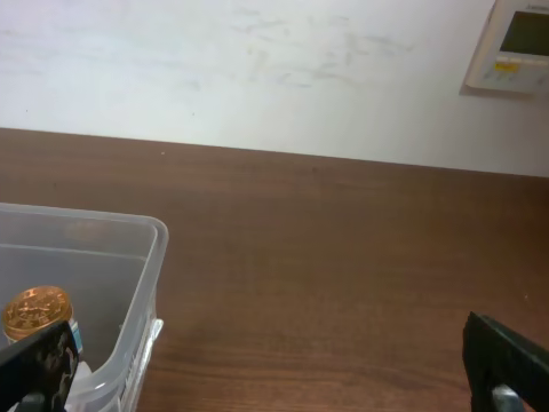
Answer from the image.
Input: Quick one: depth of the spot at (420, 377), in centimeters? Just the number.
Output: 29.7
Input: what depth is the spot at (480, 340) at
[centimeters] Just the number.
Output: 8.6
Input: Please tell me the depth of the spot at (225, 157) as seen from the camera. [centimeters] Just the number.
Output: 58.8
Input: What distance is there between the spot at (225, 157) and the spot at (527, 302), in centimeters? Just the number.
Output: 42.8
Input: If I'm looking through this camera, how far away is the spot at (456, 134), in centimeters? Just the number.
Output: 62.8
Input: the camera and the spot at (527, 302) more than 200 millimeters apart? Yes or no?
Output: Yes
